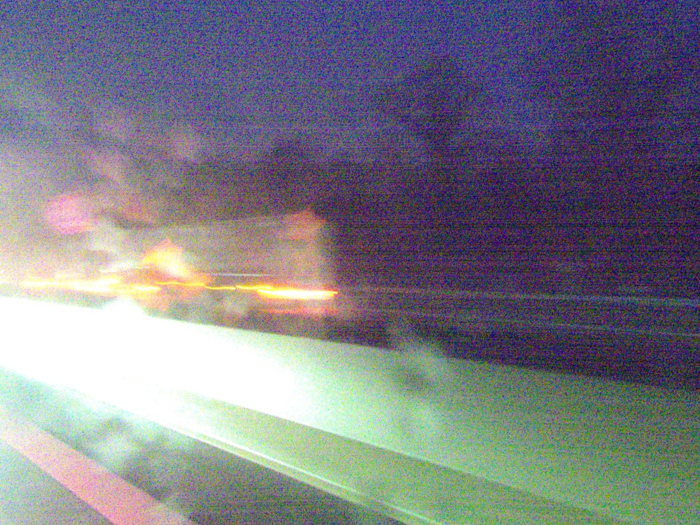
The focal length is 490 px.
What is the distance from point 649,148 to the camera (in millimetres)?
29010

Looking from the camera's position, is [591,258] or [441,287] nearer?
[591,258]

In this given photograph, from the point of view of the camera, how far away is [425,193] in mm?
54437

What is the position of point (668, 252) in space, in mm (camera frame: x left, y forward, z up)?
(-20194, 31731, 626)

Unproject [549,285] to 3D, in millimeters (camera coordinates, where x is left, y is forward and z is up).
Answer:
(-13085, 32633, -1471)

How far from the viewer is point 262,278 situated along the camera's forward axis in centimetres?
2250

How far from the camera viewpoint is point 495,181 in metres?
51.5

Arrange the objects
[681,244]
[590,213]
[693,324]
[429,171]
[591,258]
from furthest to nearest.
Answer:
[429,171]
[590,213]
[591,258]
[681,244]
[693,324]

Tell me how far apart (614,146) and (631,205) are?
17090mm

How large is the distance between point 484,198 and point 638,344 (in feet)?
162

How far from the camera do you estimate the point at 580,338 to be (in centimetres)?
399

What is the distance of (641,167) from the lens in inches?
1160

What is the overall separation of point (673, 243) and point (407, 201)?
18.6 m

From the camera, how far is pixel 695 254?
99.5 ft

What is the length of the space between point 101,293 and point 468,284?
98.8 feet

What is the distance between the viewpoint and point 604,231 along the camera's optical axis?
32.5 meters

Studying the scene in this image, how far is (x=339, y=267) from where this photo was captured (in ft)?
73.4

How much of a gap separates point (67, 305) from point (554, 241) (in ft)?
123

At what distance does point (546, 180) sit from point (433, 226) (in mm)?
10718

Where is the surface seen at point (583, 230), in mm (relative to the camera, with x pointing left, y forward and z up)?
(-17348, 37001, 2284)

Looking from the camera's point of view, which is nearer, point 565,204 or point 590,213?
point 565,204

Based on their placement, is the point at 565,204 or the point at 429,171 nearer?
the point at 565,204

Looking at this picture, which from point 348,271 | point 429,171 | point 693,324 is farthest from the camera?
point 429,171
